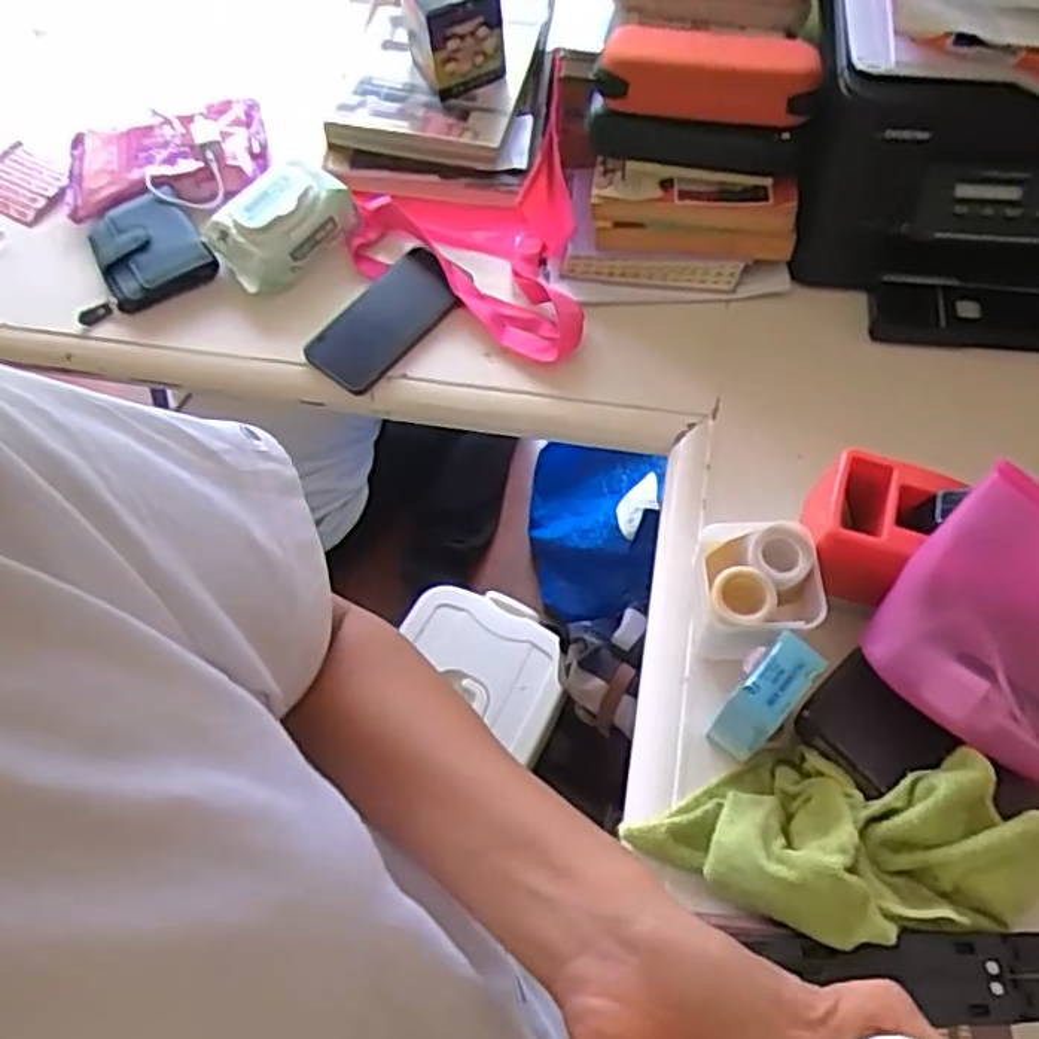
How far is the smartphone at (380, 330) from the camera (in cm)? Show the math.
Edge pixels: (320, 373), (439, 262)
Actual size parallel to the image plane ≈ 15.0 cm
Size in the image = √((439 − 320)² + (373 − 262)²) = 163 px
Focal length ≈ 830 px
Distance = focal length × actual size ÷ size in the image = 830 × 15.0 ÷ 163 = 76.4 cm
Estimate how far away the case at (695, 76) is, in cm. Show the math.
Edge pixels: (597, 67), (820, 83)
Actual size parallel to the image plane ≈ 17.5 cm
Size in the image = √((820 − 597)² + (83 − 67)²) = 224 px
Distance = focal length × actual size ÷ size in the image = 830 × 17.5 ÷ 224 = 64.8 cm
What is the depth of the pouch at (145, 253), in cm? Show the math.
Edge pixels: (99, 271), (198, 229)
Actual size parallel to the image plane ≈ 10.4 cm
Size in the image = √((198 − 99)² + (271 − 229)²) = 108 px
Distance = focal length × actual size ÷ size in the image = 830 × 10.4 ÷ 108 = 79.9 cm
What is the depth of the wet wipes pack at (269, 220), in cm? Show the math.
Edge pixels: (232, 274), (339, 180)
Actual size parallel to the image plane ≈ 13.7 cm
Size in the image = √((339 − 232)² + (274 − 180)²) = 142 px
Distance = focal length × actual size ÷ size in the image = 830 × 13.7 ÷ 142 = 80.1 cm
